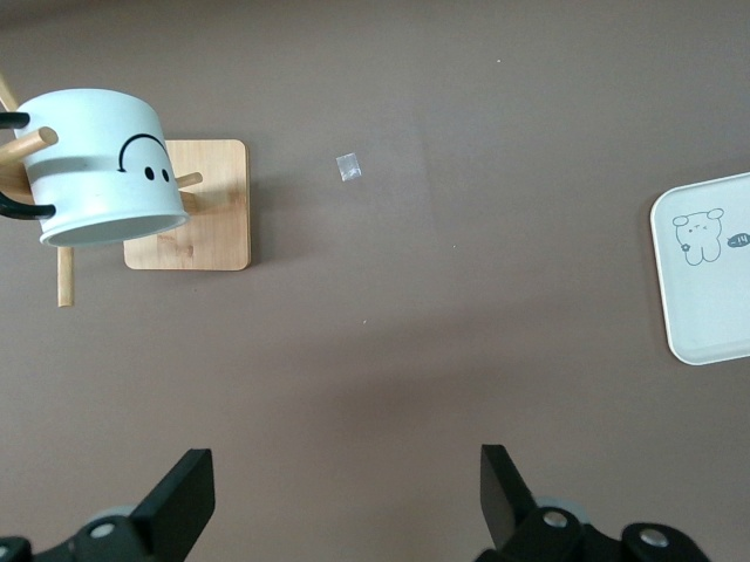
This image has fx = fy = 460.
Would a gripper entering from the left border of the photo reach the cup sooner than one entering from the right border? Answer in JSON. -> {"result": "yes"}
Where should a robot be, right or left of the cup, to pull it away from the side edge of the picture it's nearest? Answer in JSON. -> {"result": "right"}
